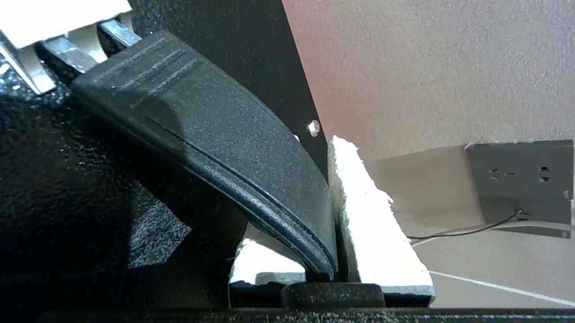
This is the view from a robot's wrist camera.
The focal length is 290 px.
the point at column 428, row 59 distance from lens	10.9 in
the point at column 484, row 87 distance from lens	10.8 in
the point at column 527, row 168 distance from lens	12.6 in
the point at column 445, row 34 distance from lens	10.0 in
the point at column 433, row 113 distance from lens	12.6 in
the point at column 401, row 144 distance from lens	14.7 in
